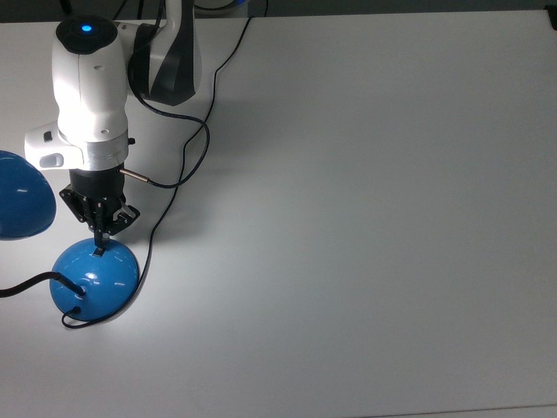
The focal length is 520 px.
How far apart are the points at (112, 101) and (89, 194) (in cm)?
15.4
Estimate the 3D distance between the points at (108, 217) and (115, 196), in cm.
6.4
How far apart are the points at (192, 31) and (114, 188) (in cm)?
23.9
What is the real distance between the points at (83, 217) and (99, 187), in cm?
10.8
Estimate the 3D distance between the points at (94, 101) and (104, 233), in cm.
25.9
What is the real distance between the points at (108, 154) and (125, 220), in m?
0.123
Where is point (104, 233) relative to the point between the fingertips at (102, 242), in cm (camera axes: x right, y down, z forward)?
1.1, -1.6, -2.9
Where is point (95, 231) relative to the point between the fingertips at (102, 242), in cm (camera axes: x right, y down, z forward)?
-0.2, -1.9, -3.0
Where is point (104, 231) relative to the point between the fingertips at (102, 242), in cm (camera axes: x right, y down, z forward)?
1.5, -2.0, -3.9
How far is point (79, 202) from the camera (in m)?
0.792
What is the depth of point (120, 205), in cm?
75.0
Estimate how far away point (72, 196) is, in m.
0.781
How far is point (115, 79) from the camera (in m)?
0.610
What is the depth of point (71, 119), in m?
0.633
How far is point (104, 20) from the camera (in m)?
0.610
